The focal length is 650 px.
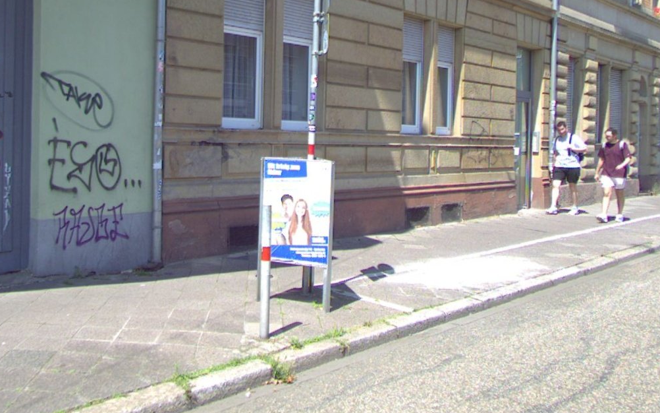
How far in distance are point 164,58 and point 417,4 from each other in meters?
5.27

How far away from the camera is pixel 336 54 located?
9306mm

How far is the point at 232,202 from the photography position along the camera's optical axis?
787cm

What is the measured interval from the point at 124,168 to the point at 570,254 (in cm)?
596

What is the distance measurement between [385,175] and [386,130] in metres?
0.68

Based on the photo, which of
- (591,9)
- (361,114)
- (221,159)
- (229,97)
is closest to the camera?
(221,159)

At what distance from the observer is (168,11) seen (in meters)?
6.94

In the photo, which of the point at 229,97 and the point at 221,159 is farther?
the point at 229,97

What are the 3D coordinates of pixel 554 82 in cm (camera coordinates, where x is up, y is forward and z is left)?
(262, 1505, -478)

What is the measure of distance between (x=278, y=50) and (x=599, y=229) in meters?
6.72

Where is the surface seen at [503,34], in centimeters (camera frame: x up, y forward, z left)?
(321, 1315, -330)

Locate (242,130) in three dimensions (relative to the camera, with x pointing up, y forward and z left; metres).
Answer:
(0.89, 8.00, 1.07)

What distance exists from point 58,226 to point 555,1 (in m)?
12.2

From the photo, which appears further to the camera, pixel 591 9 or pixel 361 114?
pixel 591 9

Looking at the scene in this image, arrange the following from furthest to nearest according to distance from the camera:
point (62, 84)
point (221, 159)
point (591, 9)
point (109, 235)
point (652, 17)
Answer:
point (652, 17) > point (591, 9) > point (221, 159) > point (109, 235) > point (62, 84)

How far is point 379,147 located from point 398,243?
4.99 feet

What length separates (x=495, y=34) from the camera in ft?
42.2

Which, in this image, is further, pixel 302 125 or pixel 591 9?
pixel 591 9

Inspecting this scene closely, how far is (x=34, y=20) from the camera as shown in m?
5.85

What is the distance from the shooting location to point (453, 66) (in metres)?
12.2

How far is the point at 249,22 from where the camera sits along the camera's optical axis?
322 inches

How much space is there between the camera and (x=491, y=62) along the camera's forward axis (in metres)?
12.8

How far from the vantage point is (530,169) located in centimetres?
1432
